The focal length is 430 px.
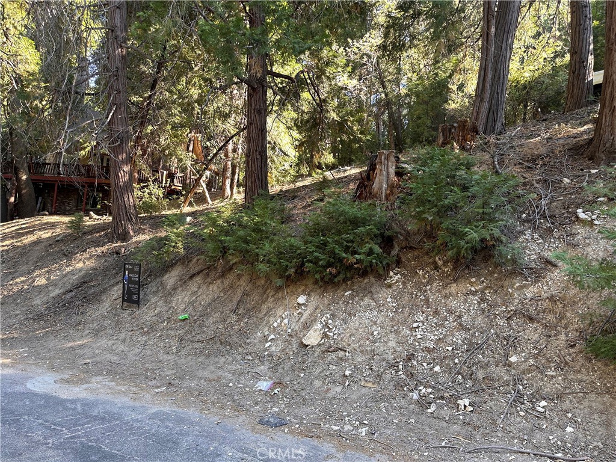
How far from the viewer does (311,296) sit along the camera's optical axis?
7266 millimetres

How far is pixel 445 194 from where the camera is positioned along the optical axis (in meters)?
6.48

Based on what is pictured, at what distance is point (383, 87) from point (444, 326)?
14920 millimetres

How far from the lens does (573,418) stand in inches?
163

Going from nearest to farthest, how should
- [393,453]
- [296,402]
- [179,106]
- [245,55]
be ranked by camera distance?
[393,453] → [296,402] → [245,55] → [179,106]

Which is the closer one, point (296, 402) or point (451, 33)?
point (296, 402)

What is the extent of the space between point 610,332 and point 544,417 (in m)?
1.28

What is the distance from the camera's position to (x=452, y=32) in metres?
10.7

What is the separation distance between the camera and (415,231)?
23.1ft

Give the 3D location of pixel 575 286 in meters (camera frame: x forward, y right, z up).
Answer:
(4.72, 2.97, -0.62)

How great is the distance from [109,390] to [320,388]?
297 cm

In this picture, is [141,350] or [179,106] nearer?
[141,350]

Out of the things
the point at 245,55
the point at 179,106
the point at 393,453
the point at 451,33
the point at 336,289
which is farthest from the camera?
the point at 179,106

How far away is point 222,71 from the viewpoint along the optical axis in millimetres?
8625

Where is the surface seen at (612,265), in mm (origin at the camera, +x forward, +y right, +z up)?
(4152, 2962, -337)

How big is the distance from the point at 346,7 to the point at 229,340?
7.42 meters

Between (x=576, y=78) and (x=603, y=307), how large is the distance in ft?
28.7

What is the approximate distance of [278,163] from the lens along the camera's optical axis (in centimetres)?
1639

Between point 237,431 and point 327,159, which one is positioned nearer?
point 237,431

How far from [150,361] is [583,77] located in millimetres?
12219

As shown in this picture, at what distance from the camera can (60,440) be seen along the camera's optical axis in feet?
13.6

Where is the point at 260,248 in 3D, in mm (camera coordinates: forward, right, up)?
(7816, -866, -325)

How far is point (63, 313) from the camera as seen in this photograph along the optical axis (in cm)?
1027
